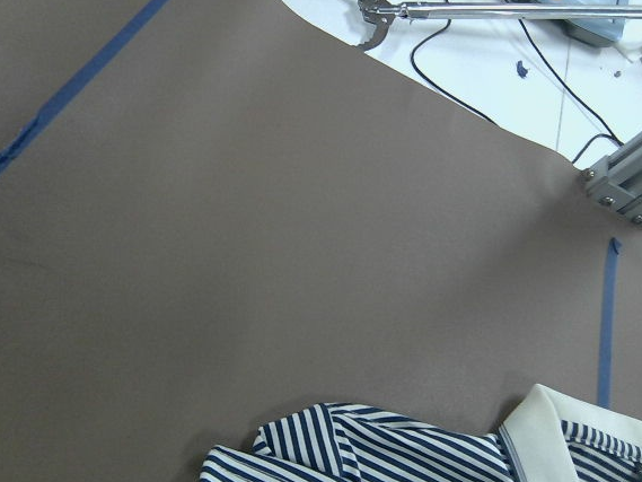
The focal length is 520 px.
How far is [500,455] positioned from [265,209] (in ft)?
0.654

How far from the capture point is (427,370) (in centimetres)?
31.4

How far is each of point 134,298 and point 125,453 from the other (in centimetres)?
7.8

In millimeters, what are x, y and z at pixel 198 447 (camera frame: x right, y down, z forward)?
(-60, 101, 253)

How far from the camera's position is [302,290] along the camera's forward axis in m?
0.312

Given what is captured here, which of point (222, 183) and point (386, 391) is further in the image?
point (222, 183)

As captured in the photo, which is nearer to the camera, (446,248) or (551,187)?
(446,248)

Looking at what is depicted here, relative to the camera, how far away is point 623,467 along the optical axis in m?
0.323

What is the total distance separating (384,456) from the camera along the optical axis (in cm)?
27.7

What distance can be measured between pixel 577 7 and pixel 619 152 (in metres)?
0.388

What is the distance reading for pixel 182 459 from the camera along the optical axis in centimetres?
24.8

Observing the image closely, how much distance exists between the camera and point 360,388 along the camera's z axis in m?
0.294

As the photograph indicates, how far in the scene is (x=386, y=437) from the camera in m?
0.273

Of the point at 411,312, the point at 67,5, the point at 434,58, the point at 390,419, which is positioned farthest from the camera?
the point at 434,58

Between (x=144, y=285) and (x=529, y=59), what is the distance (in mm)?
631

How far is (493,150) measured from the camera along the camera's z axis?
0.430 meters

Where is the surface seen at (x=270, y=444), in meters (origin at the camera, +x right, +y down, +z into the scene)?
(-0.026, 0.103, 0.264)

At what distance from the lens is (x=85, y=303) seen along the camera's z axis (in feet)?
0.882

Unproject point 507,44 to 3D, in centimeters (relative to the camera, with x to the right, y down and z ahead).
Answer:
(25.0, -26.4, 71.0)

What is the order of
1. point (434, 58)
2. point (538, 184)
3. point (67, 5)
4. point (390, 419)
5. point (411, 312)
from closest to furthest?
point (390, 419) < point (411, 312) < point (67, 5) < point (538, 184) < point (434, 58)

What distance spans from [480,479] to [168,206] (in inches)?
9.25

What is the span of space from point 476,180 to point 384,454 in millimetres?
225

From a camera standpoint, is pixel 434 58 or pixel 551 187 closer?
pixel 551 187
